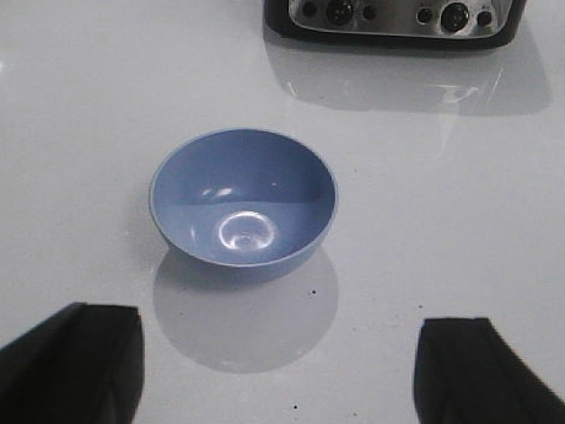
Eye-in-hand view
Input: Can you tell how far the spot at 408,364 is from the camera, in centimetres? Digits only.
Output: 40.5
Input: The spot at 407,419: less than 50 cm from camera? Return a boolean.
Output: true
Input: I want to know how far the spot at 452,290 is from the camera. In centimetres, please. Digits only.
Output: 44.4
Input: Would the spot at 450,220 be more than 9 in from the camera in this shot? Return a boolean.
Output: true
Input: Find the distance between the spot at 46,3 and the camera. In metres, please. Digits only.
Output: 0.679
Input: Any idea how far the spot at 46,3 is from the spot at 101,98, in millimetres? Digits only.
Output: 186
